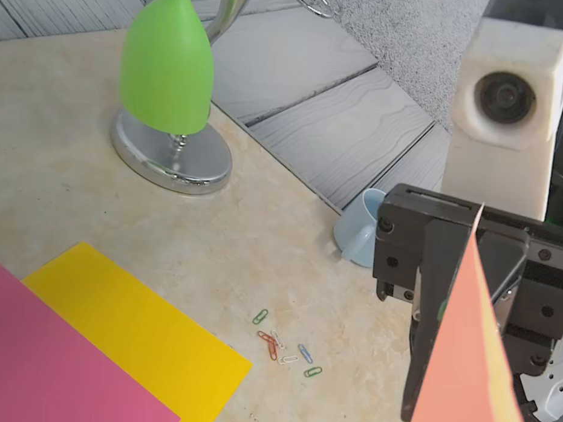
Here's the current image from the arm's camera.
Q1. Need depth of the surface at [395, 23] from the camera.
A1. Approximately 651 mm

Q2. Please tell me the depth of the surface at [339, 350] as seen from the camera.
A2. Approximately 533 mm

Q3. camera distance: the surface at [531, 127] less than the surface at [48, 308]?
A3. Yep

Q4. what depth is the surface at [111, 184] at
A4. Approximately 564 mm

Q5. Tell me how far into the scene the surface at [211, 185] sits, measured from the camera.
A5. Approximately 616 mm

Q6. what is distance of the surface at [62, 240] to the camera
A6. Approximately 487 mm

